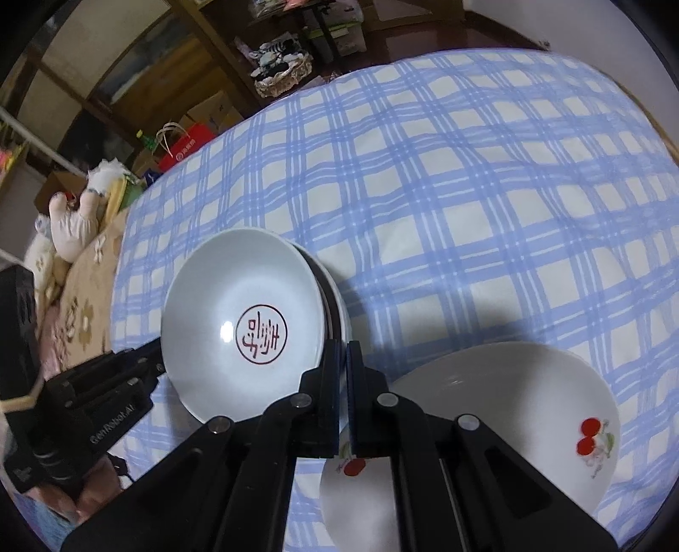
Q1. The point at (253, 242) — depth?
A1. 0.150m

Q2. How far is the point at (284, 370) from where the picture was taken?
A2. 0.155m

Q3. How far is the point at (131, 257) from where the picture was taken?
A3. 0.314m

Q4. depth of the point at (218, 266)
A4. 0.162m

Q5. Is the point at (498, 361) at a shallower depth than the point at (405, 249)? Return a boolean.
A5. true

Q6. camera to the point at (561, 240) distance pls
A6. 0.128m

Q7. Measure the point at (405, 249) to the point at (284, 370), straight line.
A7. 0.111m

